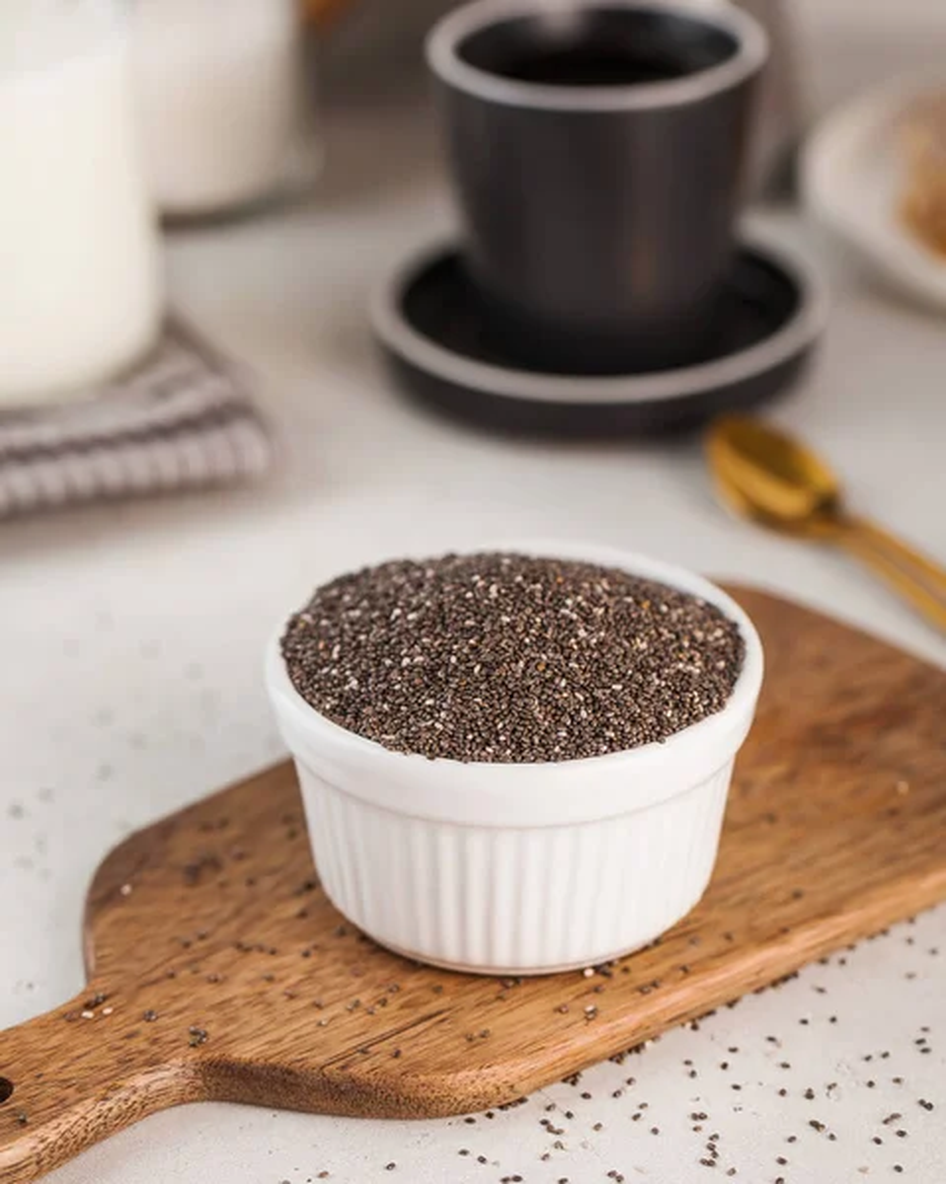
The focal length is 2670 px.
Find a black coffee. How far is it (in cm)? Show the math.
Position in the image: (591, 68)
Edge pixels: (496, 72), (690, 72)
Size in the image = 690 - 496 = 194 px
Real size ≈ 5.0 cm
Distance from the camera = focal length * real size / size in the image = 2670 * 5.0 / 194 = 68.8 cm
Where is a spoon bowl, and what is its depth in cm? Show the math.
Position in the image: (773, 474)
Edge pixels: (711, 431), (834, 516)
Size in the image = sqrt((834 - 711)^2 + (516 - 431)^2) = 150 px
Real size ≈ 3.7 cm
Distance from the camera = focal length * real size / size in the image = 2670 * 3.7 / 150 = 65.9 cm
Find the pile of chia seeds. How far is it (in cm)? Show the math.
Position in the image: (508, 658)
Edge pixels: (283, 650), (741, 666)
Size in the image = sqrt((741 - 283)^2 + (666 - 650)^2) = 458 px
Real size ≈ 8.6 cm
Distance from the camera = focal length * real size / size in the image = 2670 * 8.6 / 458 = 50.1 cm
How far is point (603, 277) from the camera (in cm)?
66.5
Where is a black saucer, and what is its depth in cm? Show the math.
Position in the image: (597, 403)
Edge pixels: (388, 356), (810, 348)
Size in the image = sqrt((810 - 388)^2 + (356 - 348)^2) = 422 px
Real size ≈ 10.8 cm
Distance from the camera = focal length * real size / size in the image = 2670 * 10.8 / 422 = 68.3 cm
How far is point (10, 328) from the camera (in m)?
0.659
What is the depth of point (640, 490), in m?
0.673
